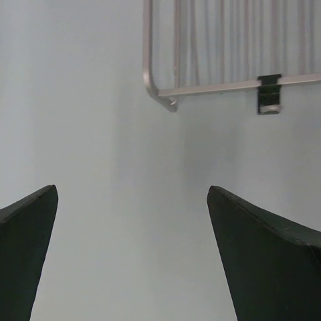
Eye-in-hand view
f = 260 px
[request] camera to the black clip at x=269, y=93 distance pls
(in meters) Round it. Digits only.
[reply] 0.23
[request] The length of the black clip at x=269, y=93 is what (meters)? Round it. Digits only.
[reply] 0.03
